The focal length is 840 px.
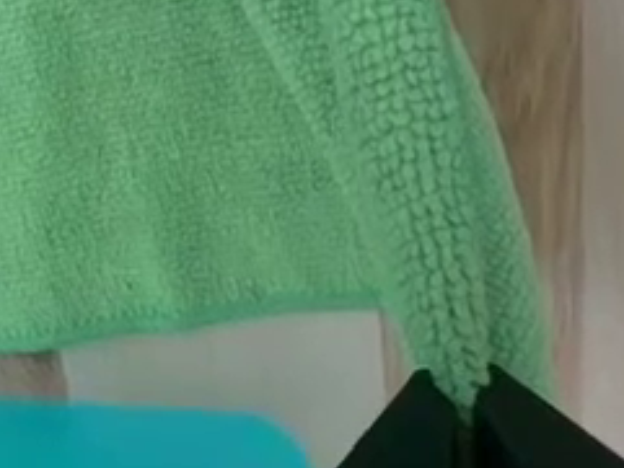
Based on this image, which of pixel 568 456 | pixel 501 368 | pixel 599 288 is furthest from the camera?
pixel 599 288

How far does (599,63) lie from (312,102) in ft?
0.200

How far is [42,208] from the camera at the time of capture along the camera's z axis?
211mm

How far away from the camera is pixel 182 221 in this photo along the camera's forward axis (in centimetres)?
20.3

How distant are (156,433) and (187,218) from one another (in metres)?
0.056

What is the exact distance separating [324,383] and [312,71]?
0.077 m

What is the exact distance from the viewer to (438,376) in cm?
9.8

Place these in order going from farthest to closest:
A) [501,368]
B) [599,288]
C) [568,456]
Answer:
[599,288], [501,368], [568,456]

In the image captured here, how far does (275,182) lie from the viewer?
0.195 m

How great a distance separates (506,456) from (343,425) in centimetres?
13.5

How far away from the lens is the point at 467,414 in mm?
91

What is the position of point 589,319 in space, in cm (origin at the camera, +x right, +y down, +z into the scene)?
(6.3, 1.9, 18.6)

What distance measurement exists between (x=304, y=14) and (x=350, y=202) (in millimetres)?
42

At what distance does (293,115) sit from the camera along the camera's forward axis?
18.8 cm

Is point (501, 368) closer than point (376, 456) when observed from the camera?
No

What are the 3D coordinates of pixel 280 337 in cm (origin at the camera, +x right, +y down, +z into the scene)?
(-0.7, 2.6, 20.8)

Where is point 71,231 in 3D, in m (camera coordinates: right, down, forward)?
(-0.059, 0.000, 0.211)

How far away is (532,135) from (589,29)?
2.4cm

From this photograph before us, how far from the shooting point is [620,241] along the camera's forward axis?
0.585ft

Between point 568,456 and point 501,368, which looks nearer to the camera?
point 568,456

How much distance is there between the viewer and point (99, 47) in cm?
19.7

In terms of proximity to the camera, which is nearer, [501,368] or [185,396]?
[501,368]

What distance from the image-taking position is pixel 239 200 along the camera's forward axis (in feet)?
0.652
